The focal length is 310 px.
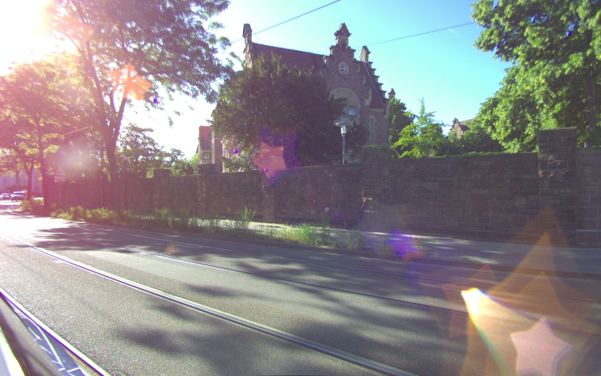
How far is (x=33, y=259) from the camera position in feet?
23.9

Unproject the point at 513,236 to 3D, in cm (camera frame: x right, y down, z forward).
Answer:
(559, 123, 802)

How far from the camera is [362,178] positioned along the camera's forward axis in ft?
35.3

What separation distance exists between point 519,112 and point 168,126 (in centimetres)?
1916

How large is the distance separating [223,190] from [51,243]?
715 centimetres

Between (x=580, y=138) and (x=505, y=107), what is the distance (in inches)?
332

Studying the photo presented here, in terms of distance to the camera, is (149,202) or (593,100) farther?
(149,202)

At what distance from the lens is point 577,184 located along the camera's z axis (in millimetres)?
7238

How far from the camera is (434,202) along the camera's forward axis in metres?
9.27

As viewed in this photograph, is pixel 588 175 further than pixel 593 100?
No

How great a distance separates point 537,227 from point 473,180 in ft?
5.97

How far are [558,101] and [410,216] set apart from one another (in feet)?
36.0

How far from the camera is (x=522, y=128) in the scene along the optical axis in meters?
14.4

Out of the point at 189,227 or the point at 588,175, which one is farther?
the point at 189,227

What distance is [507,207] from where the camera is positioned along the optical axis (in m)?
8.18

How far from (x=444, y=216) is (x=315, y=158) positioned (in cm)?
1154

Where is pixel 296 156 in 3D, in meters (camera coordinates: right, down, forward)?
(0.02, -1.78, 19.05)

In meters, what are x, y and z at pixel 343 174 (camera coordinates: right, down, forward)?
(1.71, -0.43, 11.16)

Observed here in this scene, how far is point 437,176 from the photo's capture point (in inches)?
365

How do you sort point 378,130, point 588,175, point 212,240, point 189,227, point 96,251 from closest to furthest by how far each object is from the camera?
point 588,175 → point 96,251 → point 212,240 → point 189,227 → point 378,130

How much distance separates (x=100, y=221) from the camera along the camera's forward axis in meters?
16.0

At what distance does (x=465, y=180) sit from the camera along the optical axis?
347 inches

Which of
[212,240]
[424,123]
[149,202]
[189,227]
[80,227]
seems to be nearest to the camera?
[212,240]
